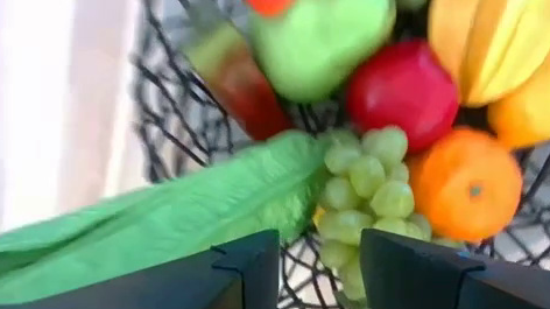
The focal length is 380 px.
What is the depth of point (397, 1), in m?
0.21
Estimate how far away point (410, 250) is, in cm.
8.0
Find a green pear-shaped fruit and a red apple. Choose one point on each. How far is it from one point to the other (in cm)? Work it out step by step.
Green pear-shaped fruit: at (315, 42), depth ~ 20.8 cm
Red apple: at (403, 93), depth ~ 21.6 cm
Offset in the image plane ~ 5.8 cm
Depth offset = 21.6 - 20.8 = 0.8 cm
Distance = sqrt(offset in the image plane**2 + depth offset**2) = sqrt(5.8**2 + 0.8**2) = 5.9 cm
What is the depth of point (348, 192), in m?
0.20
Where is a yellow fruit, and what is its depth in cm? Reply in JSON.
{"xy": [541, 107], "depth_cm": 22.3}
